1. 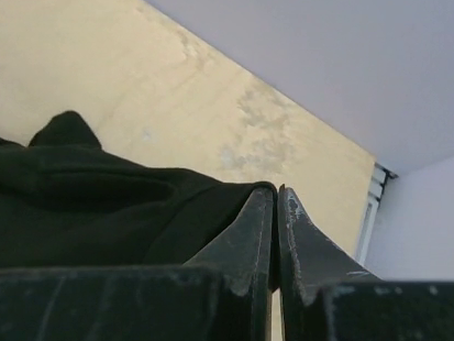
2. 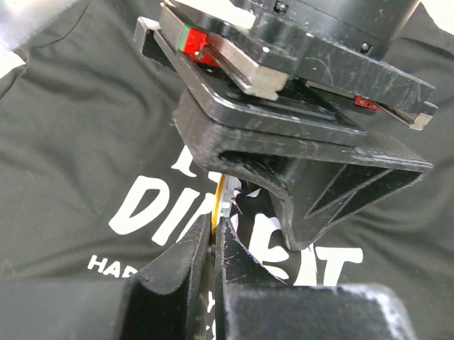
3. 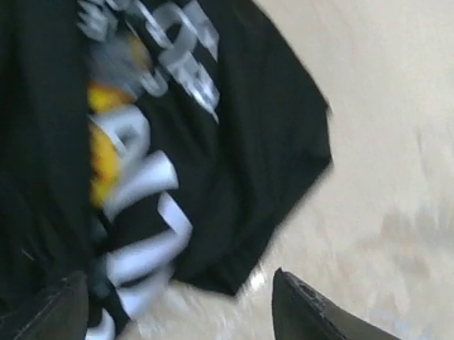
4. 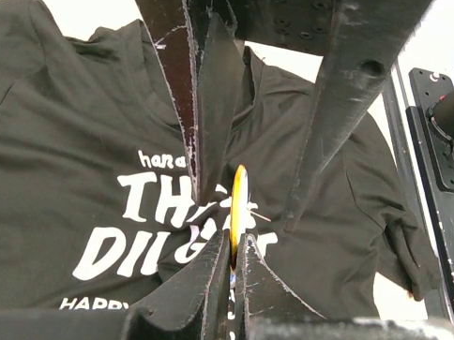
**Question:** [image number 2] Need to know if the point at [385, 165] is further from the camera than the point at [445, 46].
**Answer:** No

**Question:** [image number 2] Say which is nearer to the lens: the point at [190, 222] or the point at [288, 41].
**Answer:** The point at [288, 41]

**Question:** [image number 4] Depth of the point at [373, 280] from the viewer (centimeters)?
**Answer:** 34.0 cm

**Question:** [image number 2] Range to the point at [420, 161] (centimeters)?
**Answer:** 10.7 cm

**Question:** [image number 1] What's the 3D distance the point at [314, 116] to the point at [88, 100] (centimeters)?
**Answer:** 33.2 cm

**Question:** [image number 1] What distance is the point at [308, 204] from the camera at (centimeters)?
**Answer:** 61.9 cm

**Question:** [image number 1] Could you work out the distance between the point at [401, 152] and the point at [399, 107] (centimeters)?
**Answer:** 10.8 cm

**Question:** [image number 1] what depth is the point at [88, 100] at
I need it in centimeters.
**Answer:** 53.7 cm

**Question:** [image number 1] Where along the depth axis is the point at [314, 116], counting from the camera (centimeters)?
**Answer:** 67.3 cm

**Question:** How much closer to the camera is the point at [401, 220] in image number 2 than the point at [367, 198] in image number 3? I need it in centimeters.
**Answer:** 9.1 cm

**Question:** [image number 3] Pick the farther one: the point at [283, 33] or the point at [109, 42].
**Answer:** The point at [283, 33]

